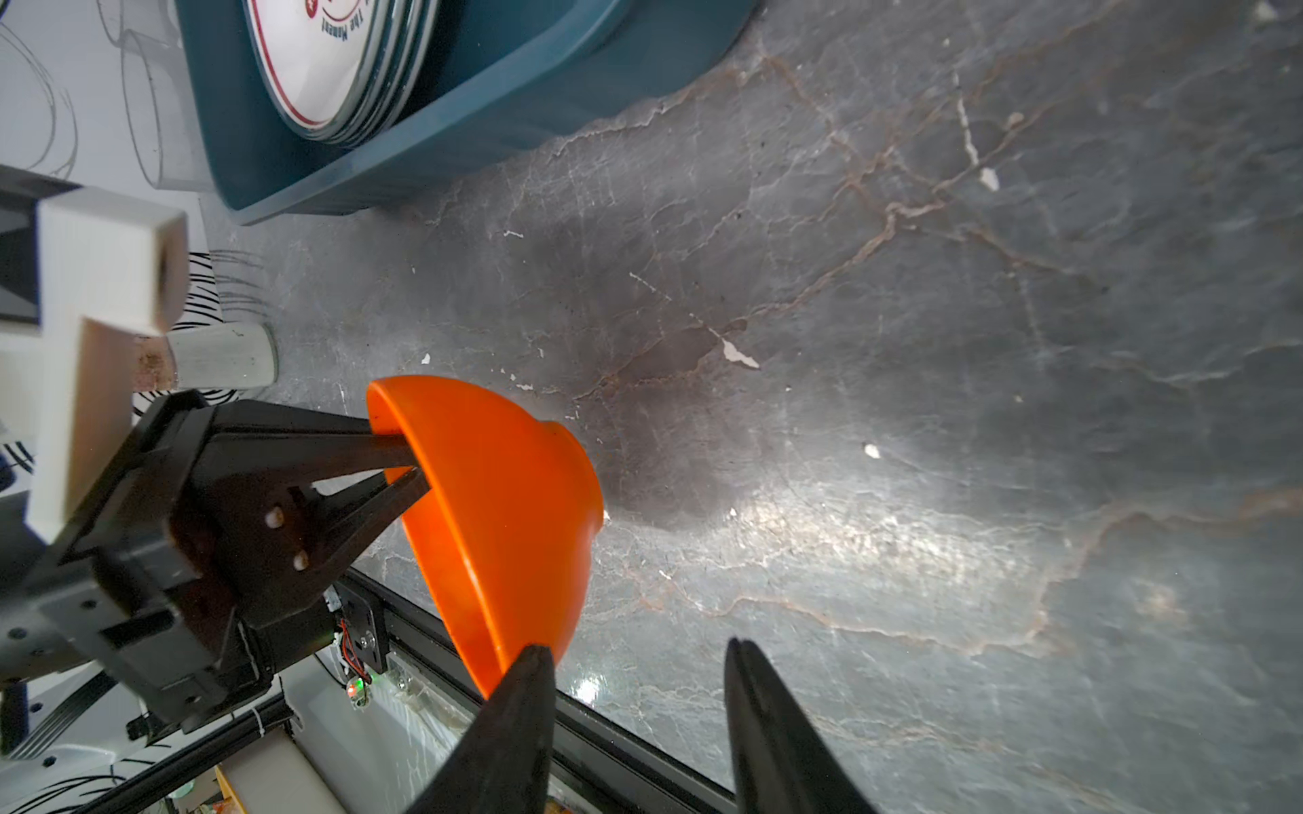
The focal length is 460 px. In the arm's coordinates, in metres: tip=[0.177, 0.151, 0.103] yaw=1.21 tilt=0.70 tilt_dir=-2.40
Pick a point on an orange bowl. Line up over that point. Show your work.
Orange bowl: pixel (504, 524)
Where the gripper would land: (786, 510)
Gap right in the picture ~ -0.050 m
Gap up in the picture ~ 0.013 m, ignoring height (the point only appears below the landing spot because of the viewpoint)
Picture right, in the arm's axes = (cos(yaw), sin(yaw)) = (cos(1.21), sin(1.21)) = (0.353, 0.936)
Picture up, in the arm's axes = (-sin(yaw), cos(yaw)) = (-0.936, 0.353)
Move = gap right * picture right + gap up * picture up = -0.050 * (0.353, 0.936) + 0.013 * (-0.936, 0.353) = (-0.030, -0.042) m
Goal = tip + move = (0.177, 0.151) + (-0.030, -0.042) = (0.147, 0.109) m
Length of the move = sqrt((-0.030)**2 + (-0.042)**2) = 0.052 m
Lined up before the move (within 0.02 m)? 0.052 >= 0.02, so no
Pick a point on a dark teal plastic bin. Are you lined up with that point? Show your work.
Dark teal plastic bin: pixel (531, 69)
Where the gripper would land: (786, 510)
Gap right in the picture ~ -0.045 m
Gap up in the picture ~ 0.124 m
Picture right, in the arm's axes = (cos(yaw), sin(yaw)) = (cos(1.21), sin(1.21)) = (0.353, 0.936)
Picture up, in the arm's axes = (-sin(yaw), cos(yaw)) = (-0.936, 0.353)
Move = gap right * picture right + gap up * picture up = -0.045 * (0.353, 0.936) + 0.124 * (-0.936, 0.353) = (-0.132, 0.002) m
Goal = tip + move = (0.177, 0.151) + (-0.132, 0.002) = (0.045, 0.153) m
Length of the move = sqrt((-0.132)**2 + 0.002**2) = 0.132 m
Lined up (within 0.02 m)? 0.132 >= 0.02, so no
